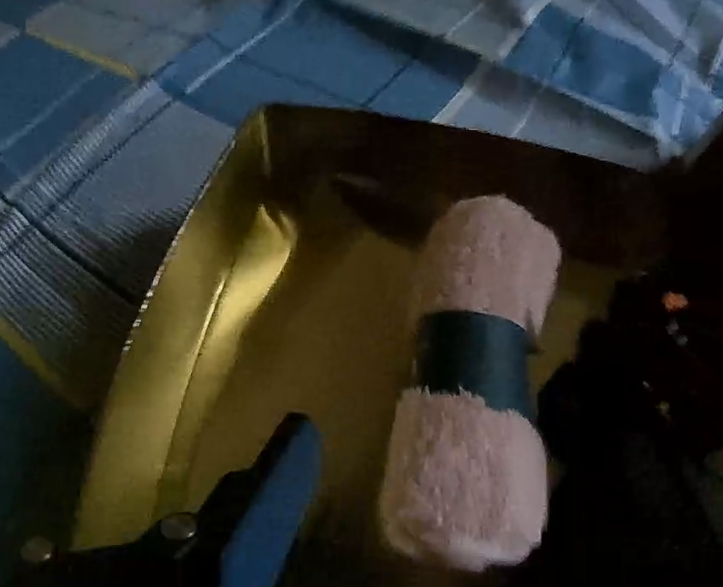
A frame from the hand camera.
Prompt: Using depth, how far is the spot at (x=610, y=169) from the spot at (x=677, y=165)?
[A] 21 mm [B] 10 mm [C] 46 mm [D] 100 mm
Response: [D]

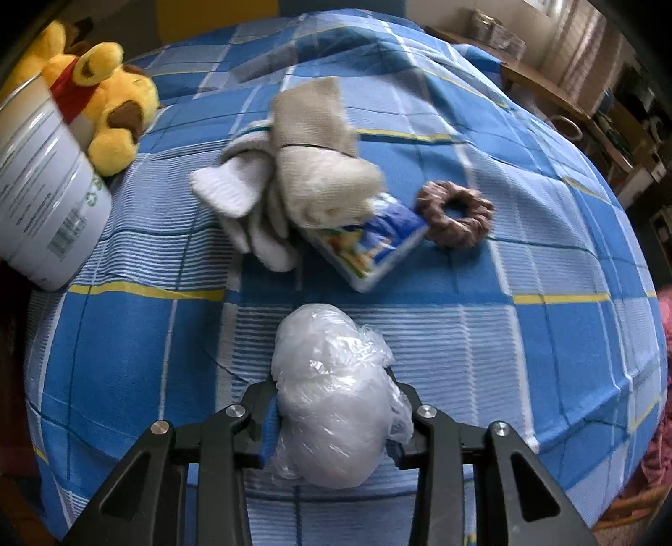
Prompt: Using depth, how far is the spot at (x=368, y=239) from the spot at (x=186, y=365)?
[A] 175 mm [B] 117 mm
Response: [B]

